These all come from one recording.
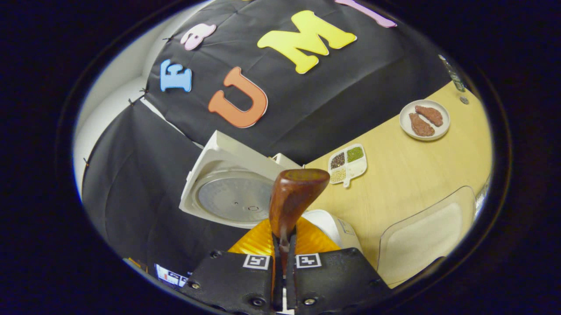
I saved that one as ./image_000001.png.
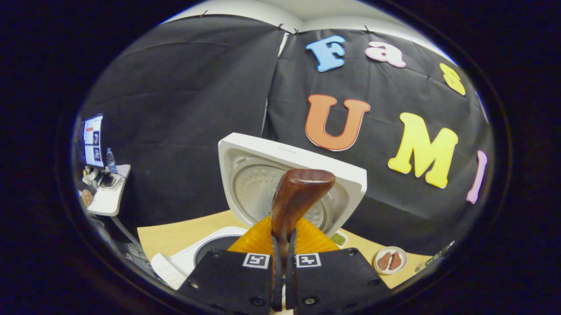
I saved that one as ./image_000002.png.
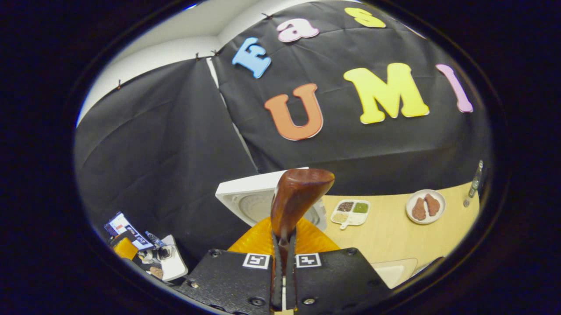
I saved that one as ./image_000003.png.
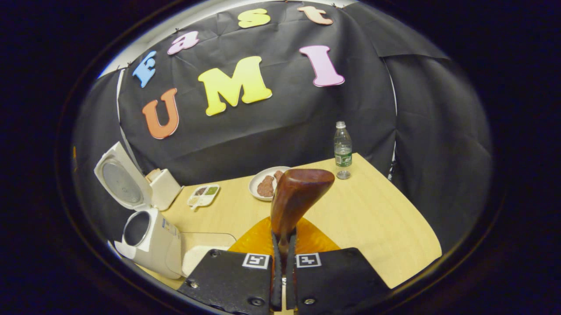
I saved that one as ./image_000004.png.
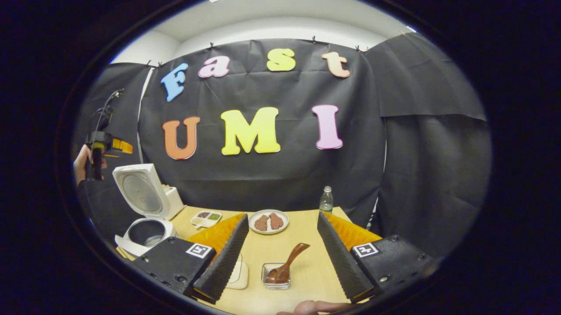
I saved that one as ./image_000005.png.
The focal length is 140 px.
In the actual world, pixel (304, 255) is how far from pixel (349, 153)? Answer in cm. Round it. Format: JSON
{"answer_cm": 72}
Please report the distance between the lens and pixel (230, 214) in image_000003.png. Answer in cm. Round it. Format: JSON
{"answer_cm": 110}
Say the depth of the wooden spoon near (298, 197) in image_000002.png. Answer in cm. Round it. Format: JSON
{"answer_cm": 8}
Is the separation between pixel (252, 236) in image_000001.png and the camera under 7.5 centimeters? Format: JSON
{"answer": false}
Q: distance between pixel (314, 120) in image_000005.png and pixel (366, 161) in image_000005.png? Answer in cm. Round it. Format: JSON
{"answer_cm": 47}
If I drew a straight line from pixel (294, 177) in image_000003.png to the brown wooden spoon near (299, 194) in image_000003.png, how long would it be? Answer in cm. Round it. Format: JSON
{"answer_cm": 1}
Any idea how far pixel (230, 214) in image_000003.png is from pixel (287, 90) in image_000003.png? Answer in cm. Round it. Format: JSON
{"answer_cm": 116}
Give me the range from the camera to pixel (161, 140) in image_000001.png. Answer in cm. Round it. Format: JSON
{"answer_cm": 65}
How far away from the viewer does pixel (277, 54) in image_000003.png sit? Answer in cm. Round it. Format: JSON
{"answer_cm": 57}
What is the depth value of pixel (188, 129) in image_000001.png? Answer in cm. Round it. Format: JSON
{"answer_cm": 69}
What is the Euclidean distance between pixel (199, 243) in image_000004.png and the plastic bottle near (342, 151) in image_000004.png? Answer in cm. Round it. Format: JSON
{"answer_cm": 58}
